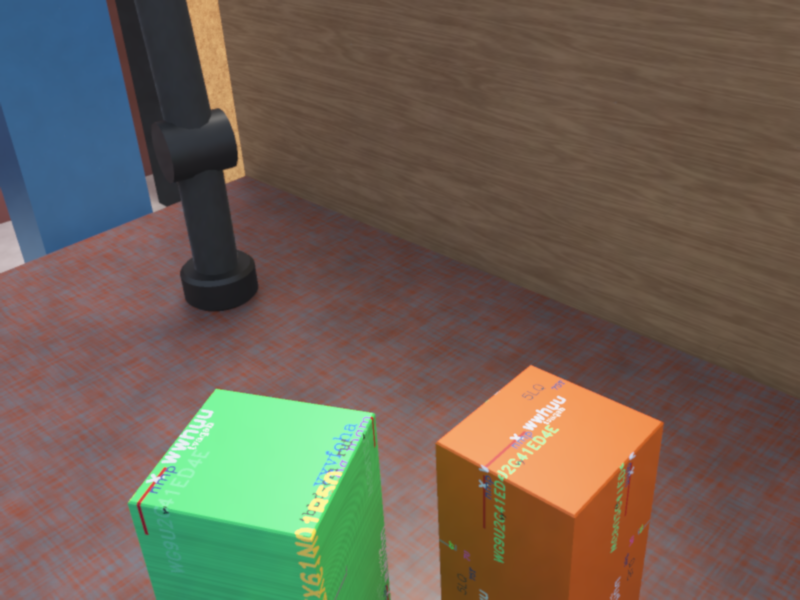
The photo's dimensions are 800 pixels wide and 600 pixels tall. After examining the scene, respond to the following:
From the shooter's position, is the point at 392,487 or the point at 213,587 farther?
the point at 392,487

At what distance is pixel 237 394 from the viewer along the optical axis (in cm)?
38.1

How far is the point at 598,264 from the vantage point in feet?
2.588

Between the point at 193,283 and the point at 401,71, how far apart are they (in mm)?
297

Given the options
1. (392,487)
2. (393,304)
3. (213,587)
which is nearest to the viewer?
(213,587)

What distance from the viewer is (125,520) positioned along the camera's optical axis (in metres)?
0.614

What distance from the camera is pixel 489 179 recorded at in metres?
0.842

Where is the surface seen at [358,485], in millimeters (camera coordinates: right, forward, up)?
(-17, 354, -77)

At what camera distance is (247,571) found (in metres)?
0.328

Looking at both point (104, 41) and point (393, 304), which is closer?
point (393, 304)

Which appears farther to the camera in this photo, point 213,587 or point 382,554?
point 382,554

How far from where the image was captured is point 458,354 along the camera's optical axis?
30.22 inches

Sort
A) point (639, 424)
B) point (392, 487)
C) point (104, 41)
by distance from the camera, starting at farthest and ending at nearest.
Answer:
point (104, 41)
point (392, 487)
point (639, 424)

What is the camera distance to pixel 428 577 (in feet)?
1.827

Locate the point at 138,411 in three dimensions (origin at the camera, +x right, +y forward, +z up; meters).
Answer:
(-0.220, 0.721, -0.094)

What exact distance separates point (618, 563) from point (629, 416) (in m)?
0.069

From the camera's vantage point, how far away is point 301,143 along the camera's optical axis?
3.401 feet

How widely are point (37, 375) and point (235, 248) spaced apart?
0.711ft

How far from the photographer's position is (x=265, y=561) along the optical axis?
0.321 meters

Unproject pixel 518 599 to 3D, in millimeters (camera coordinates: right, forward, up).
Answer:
(52, 377, -132)

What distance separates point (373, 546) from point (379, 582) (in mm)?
28

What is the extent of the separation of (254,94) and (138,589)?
0.672 meters

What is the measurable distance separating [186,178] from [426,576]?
1.399ft
